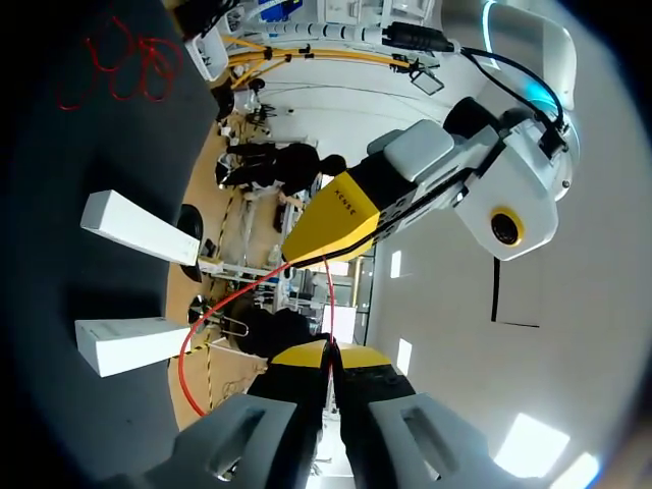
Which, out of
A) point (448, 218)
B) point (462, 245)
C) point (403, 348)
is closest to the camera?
point (462, 245)

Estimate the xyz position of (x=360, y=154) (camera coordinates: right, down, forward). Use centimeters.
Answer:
(47.1, -157.0, 328.6)

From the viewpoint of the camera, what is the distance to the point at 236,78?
143.3 centimetres

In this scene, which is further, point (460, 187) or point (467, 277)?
point (467, 277)

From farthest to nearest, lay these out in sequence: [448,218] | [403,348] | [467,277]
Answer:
[403,348] → [448,218] → [467,277]

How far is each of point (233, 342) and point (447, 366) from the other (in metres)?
2.268

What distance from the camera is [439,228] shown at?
2841mm

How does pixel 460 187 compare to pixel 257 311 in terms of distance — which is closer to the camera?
pixel 460 187

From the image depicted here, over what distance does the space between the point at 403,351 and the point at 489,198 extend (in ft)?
13.046

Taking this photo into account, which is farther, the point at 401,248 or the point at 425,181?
the point at 401,248

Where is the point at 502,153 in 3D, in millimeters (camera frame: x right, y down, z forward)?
(95, -53, 82)

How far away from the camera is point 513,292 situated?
1.229 meters

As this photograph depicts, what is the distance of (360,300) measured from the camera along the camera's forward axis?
20.110 ft

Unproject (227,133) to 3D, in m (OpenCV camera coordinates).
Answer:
(-0.959, -1.066, 1.608)

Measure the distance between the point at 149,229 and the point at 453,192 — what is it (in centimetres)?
42.8

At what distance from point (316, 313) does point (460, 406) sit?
7.463 feet

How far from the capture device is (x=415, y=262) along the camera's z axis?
3.679 m

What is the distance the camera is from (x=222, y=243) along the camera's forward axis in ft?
6.835

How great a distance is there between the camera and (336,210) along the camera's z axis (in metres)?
0.096

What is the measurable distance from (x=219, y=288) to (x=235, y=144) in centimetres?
151.5

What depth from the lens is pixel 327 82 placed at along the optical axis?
1867mm

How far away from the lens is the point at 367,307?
20.031 ft

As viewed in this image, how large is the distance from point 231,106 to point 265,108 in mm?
1285
